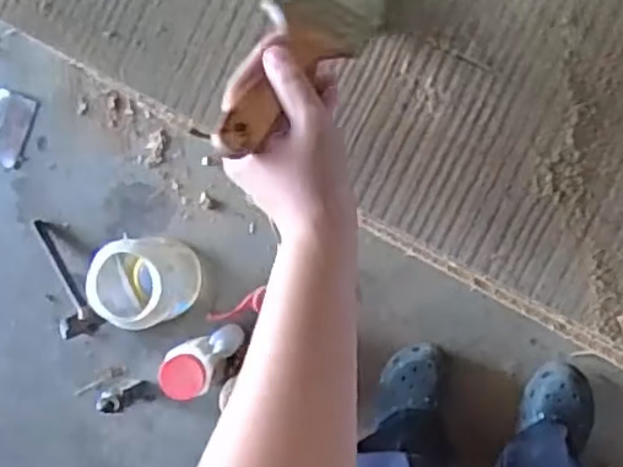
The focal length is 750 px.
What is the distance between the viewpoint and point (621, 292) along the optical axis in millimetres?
509

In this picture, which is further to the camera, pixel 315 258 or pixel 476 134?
pixel 476 134

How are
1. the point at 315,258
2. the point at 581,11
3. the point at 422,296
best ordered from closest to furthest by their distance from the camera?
the point at 315,258 < the point at 581,11 < the point at 422,296

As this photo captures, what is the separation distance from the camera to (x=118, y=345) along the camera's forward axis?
46.18 inches

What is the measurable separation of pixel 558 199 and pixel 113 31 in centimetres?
33.4

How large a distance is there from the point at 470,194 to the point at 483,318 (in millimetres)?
613

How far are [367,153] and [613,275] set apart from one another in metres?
0.188

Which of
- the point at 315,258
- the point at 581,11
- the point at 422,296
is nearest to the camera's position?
the point at 315,258

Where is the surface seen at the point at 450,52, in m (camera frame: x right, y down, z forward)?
(0.096, -0.125, 0.516)

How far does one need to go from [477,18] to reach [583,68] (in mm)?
78

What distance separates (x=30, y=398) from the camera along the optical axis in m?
1.203

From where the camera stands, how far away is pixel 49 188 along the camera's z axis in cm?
115.0

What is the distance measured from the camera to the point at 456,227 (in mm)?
524

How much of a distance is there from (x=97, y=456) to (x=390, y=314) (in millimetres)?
503

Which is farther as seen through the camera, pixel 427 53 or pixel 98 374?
pixel 98 374

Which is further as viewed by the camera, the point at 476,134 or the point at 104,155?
the point at 104,155

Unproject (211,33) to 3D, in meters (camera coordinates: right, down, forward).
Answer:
(-0.070, -0.140, 0.532)

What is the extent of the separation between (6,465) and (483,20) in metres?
1.047

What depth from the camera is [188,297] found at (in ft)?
3.673

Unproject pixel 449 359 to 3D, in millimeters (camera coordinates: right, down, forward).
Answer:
(205, 187, 1113)

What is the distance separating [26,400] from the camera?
120.3 centimetres

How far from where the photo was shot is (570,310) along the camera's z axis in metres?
0.515

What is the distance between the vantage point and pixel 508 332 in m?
1.100
